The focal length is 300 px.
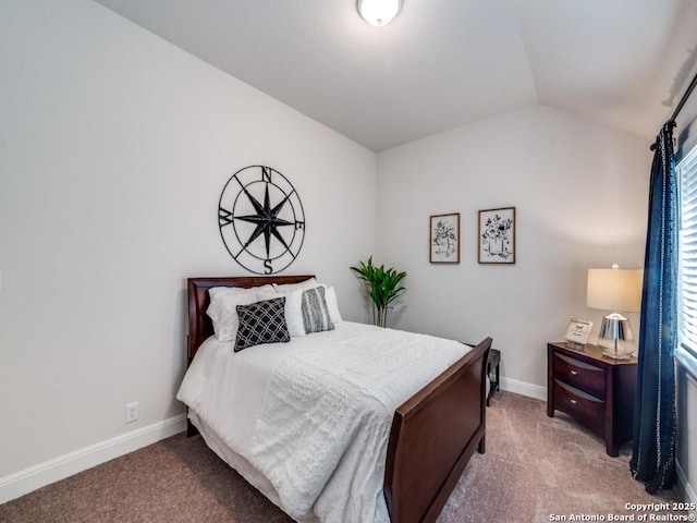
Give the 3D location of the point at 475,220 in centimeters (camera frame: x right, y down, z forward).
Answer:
(141, -45, 329)

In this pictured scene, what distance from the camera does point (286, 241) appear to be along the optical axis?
304 cm

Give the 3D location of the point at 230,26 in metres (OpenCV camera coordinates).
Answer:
(-0.82, -1.63, 2.05)

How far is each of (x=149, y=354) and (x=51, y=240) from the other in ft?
3.06

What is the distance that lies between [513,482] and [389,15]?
9.59 feet

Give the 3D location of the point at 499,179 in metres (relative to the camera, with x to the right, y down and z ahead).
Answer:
(1.60, -0.87, 3.14)

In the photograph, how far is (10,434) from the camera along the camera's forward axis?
161cm

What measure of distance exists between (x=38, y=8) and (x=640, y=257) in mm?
4495

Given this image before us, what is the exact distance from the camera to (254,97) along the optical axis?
2.76 meters

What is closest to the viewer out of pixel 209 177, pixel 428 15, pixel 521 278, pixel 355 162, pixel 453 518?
pixel 453 518

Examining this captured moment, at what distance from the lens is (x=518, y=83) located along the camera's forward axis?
259 centimetres

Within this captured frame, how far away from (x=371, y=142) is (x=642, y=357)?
3.34 metres

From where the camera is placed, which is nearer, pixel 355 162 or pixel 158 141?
pixel 158 141

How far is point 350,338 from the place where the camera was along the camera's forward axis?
2.20 m

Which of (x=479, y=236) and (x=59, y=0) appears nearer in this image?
(x=59, y=0)

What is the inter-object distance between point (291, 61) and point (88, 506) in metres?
3.15

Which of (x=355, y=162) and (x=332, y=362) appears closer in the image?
(x=332, y=362)

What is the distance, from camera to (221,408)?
5.83ft

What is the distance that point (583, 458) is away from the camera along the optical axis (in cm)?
197

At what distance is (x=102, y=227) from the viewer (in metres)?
1.90

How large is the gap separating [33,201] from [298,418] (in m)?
1.91

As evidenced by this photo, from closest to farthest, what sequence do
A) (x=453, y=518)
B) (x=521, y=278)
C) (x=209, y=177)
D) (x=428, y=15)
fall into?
(x=453, y=518) → (x=428, y=15) → (x=209, y=177) → (x=521, y=278)

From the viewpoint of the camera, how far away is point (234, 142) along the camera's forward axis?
2.60m
